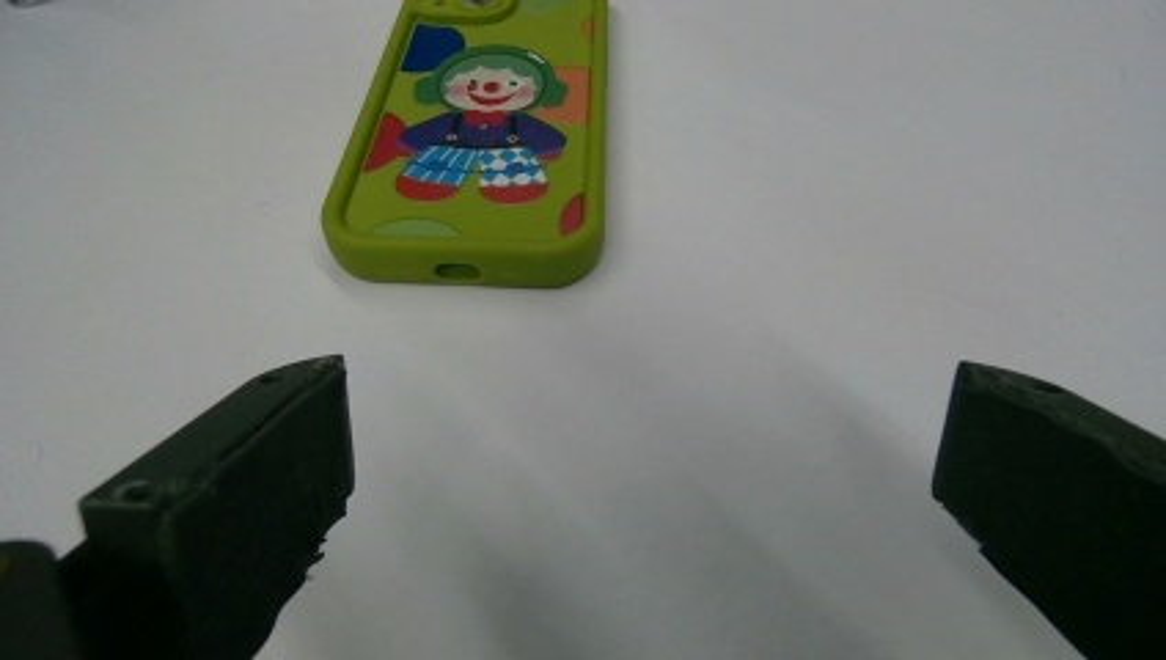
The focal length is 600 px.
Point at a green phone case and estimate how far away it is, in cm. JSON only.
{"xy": [463, 204], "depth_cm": 16.2}
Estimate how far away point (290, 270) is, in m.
0.16
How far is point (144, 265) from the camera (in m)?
0.17
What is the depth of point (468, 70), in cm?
19.8
